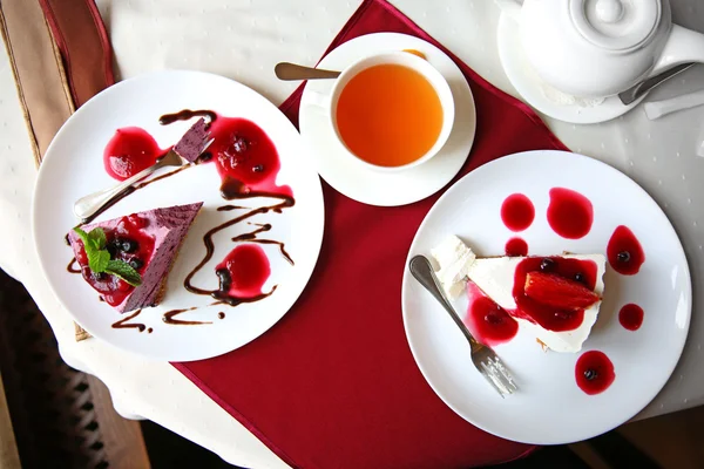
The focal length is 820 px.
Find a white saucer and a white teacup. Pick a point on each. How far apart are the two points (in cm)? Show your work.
White saucer: pixel (372, 178), depth ≈ 69.4 cm
White teacup: pixel (407, 63), depth ≈ 67.1 cm
Offset in the image plane ≈ 9.7 cm
Depth offset = 69.4 - 67.1 = 2.3 cm
Straight-line distance = sqrt(offset in the image plane^2 + depth offset^2) = sqrt(9.7^2 + 2.3^2) = 10.0 cm
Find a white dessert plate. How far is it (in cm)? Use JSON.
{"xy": [523, 355], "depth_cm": 69.5}
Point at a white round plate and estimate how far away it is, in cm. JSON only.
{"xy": [181, 188], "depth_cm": 70.7}
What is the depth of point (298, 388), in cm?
70.5
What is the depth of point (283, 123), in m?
0.693
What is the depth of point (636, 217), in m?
0.689
